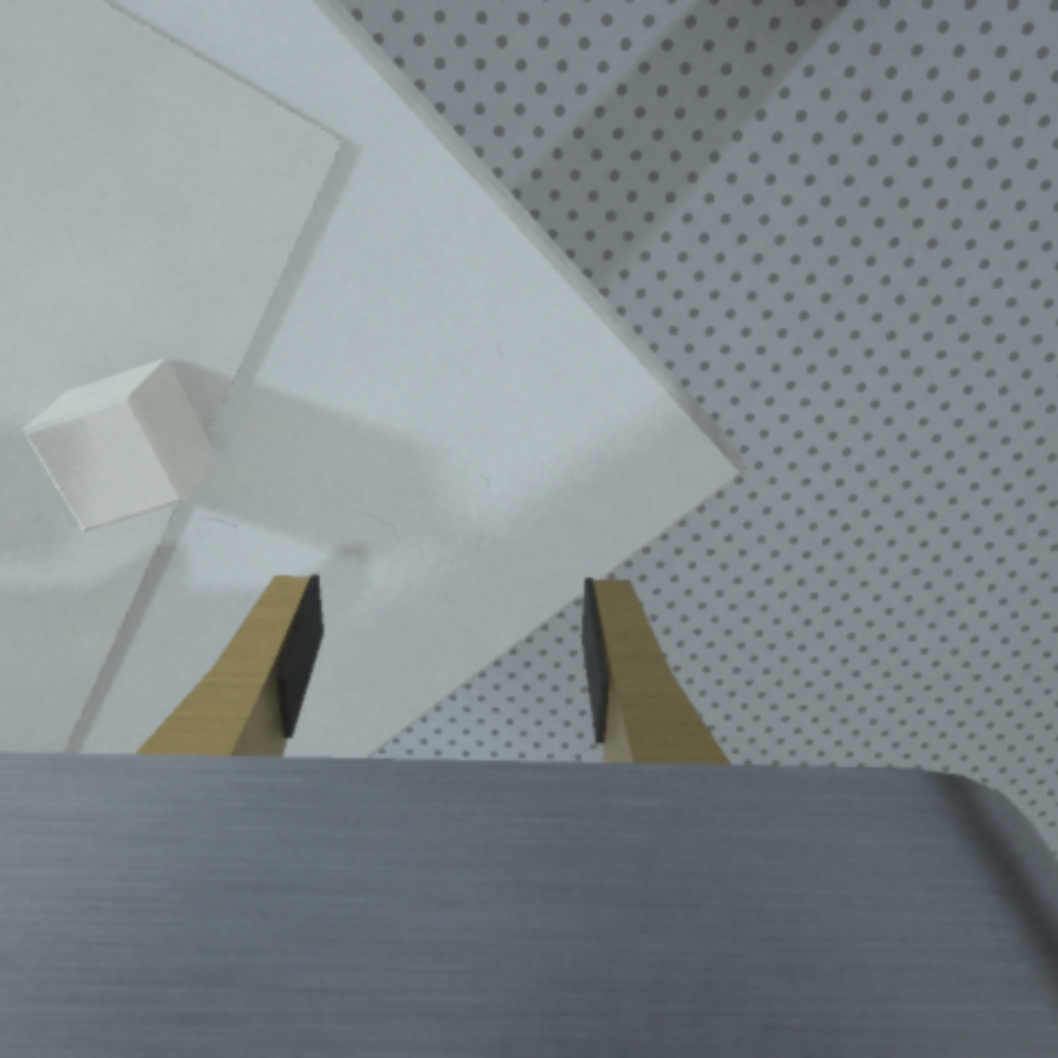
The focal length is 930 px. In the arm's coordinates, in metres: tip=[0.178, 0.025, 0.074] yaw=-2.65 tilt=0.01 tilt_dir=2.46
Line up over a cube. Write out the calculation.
Cube: pixel (122, 446)
Spot straight below the gripper: (468, 388)
Offset right in the image: about -0.083 m
Offset up in the image: about -0.004 m
Image right, in the arm's axes = (cos(yaw), sin(yaw)) = (cos(-2.65), sin(-2.65)) = (-0.882, -0.472)
Image up, in the arm's axes = (-sin(yaw), cos(yaw)) = (0.472, -0.882)
Move = offset right * image right + offset up * image up = -0.083 * (-0.882, -0.472) + (-0.004) * (0.472, -0.882) = (0.071, 0.043) m
Target = tip + move = (0.178, 0.025) + (0.071, 0.043) = (0.249, 0.068) m
Length of the move = sqrt(0.071^2 + 0.043^2) = 0.083 m
Lined up already (within 0.02 m)? 0.083 >= 0.02, so no
